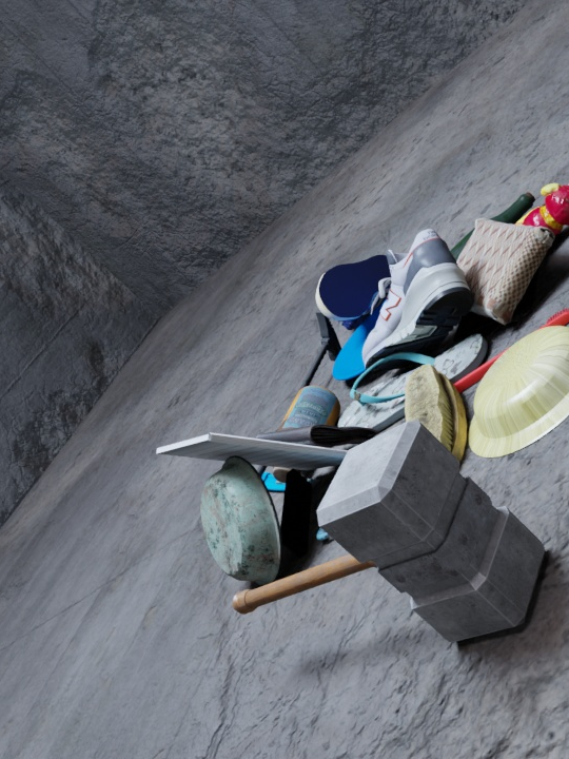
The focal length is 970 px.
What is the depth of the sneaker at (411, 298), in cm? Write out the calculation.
Edge pixels: (454, 257), (365, 365)
True size parallel to the image plane ≈ 18.1 cm
Size in the image = sqrt((454 - 365)^2 + (365 - 257)^2) = 140 px
Distance = focal length * true size / size in the image = 970 * 18.1 / 140 = 125.4 cm
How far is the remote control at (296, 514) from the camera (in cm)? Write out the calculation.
Edge pixels: (298, 471), (295, 558)
True size parallel to the image plane ≈ 10.6 cm
Size in the image = sqrt((298 - 295)^2 + (558 - 471)^2) = 87 px
Distance = focal length * true size / size in the image = 970 * 10.6 / 87 = 118.2 cm
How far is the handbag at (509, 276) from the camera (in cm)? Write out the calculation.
Edge pixels: (519, 224), (475, 313)
True size parallel to the image plane ≈ 12.3 cm
Size in the image = sqrt((519 - 475)^2 + (313 - 224)^2) = 99 px
Distance = focal length * true size / size in the image = 970 * 12.3 / 99 = 120.5 cm
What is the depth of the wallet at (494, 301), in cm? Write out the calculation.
Edge pixels: (456, 262), (542, 262)
True size parallel to the image plane ≈ 10.8 cm
Size in the image = 542 - 456 = 86 px
Distance = focal length * true size / size in the image = 970 * 10.8 / 86 = 121.8 cm
